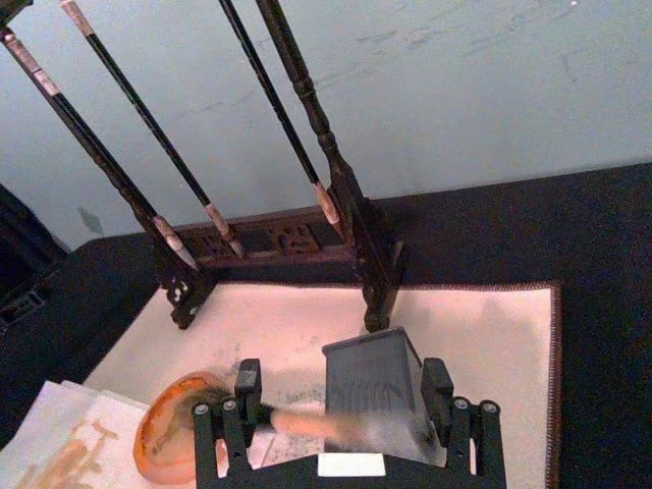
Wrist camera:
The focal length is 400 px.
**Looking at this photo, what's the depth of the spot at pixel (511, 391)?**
26.1 centimetres.

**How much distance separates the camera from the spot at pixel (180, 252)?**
43.8 centimetres.

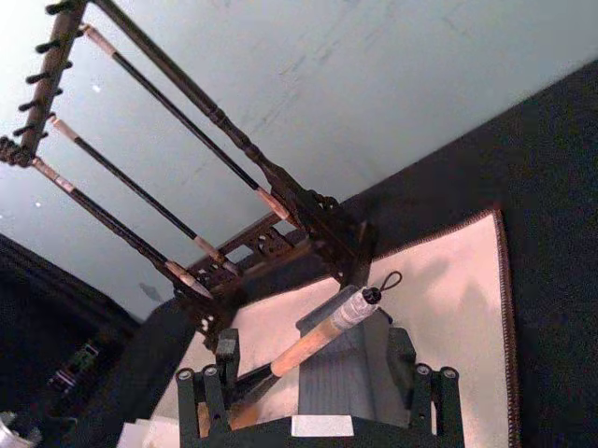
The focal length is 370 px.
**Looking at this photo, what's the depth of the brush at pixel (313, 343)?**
23.7 centimetres.

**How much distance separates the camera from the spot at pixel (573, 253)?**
22.0 centimetres.

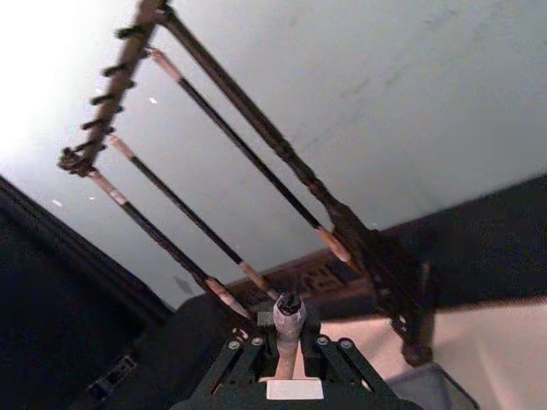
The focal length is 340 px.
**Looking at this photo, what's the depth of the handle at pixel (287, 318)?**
14.5 centimetres.

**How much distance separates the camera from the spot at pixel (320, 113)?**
40.4 centimetres.

